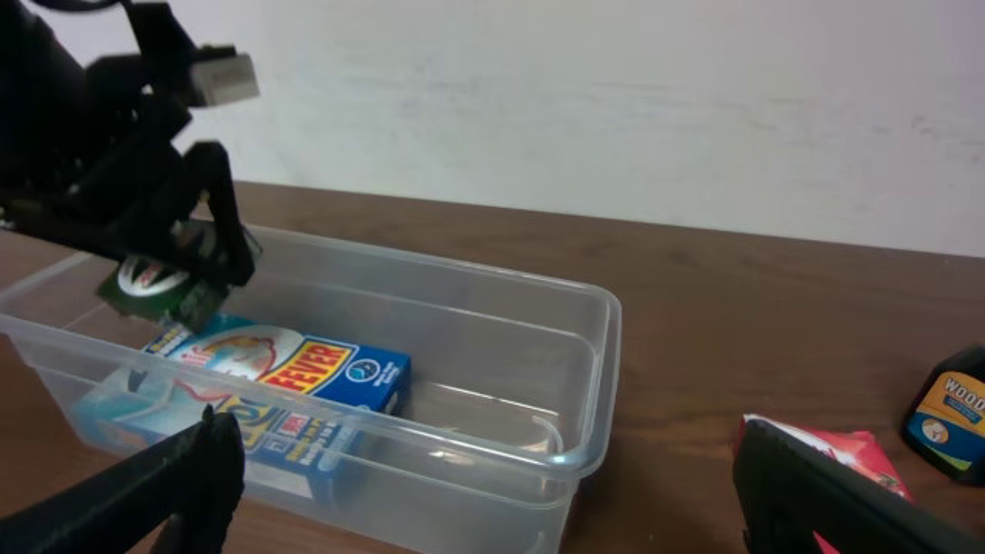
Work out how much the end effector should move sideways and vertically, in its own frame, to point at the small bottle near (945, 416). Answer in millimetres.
It's 270 mm right and 127 mm down.
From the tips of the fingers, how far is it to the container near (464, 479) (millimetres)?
115 mm from the fingertips.
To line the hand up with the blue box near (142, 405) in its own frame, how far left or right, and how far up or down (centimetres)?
Go 18.6 cm left and 10.3 cm down.
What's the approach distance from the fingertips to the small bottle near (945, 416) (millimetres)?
I'd say 162 mm.
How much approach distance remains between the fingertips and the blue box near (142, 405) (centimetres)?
That'd be 13.9 cm.
